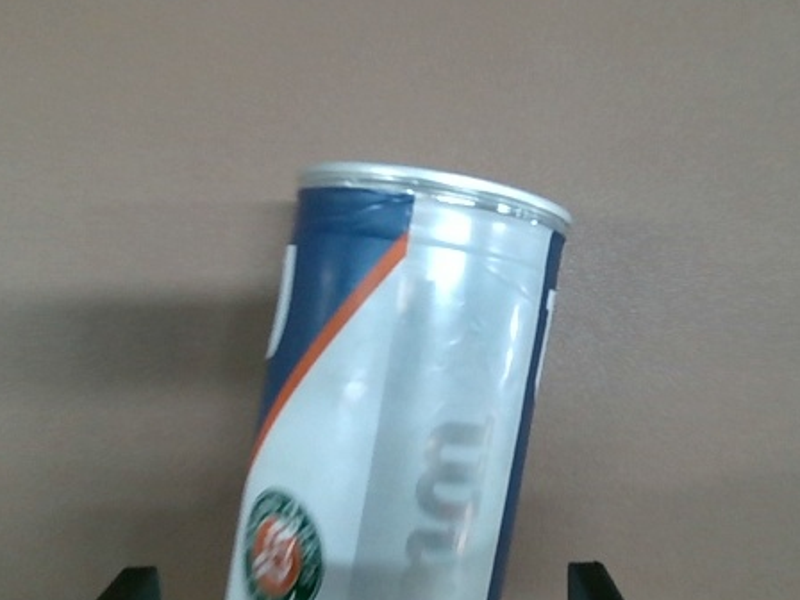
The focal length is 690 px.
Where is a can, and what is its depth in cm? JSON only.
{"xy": [420, 270], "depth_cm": 14.5}
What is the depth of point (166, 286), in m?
0.221
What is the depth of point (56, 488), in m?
0.220
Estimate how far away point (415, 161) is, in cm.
22.5
